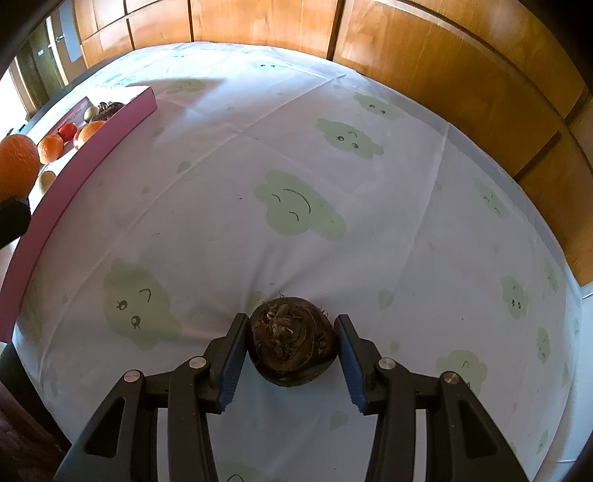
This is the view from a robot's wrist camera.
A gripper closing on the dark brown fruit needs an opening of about 4.1 centimeters.
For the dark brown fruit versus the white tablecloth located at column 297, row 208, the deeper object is the white tablecloth.
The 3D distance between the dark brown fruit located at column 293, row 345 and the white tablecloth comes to 9.0 centimeters.
